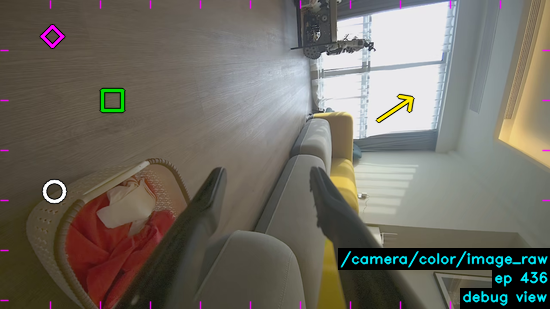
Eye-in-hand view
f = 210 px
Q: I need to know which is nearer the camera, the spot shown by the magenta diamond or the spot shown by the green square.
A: spot shown by the magenta diamond
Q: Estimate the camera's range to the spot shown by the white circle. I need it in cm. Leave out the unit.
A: 35.1
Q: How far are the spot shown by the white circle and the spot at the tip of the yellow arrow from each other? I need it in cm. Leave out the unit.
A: 436.6
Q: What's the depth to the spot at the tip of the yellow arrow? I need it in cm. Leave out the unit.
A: 357.7
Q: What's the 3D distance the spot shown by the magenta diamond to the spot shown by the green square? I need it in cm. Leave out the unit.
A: 14.5
